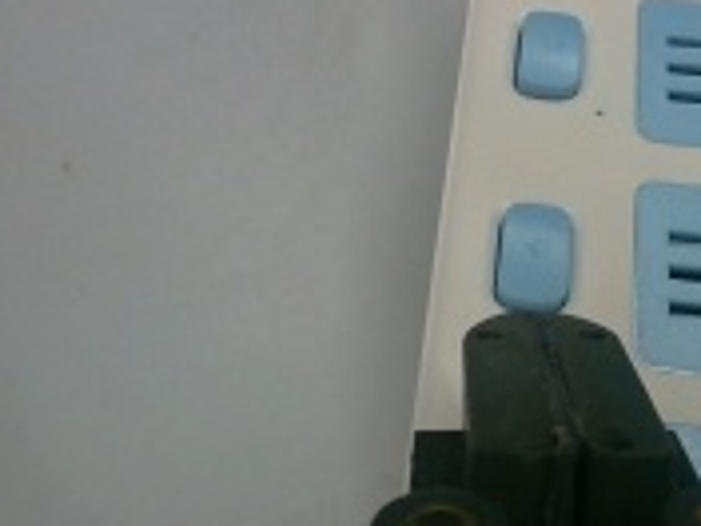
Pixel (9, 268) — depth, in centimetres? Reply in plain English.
Pixel (9, 268) is at a depth of 17.8 cm.
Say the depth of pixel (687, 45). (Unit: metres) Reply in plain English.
Along the camera's viewing axis, pixel (687, 45) is 0.154 m out.
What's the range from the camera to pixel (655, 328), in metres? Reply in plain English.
In camera coordinates, pixel (655, 328) has a depth of 0.125 m.
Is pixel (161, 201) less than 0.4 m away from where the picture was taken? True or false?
true
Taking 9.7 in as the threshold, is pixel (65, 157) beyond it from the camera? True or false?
false
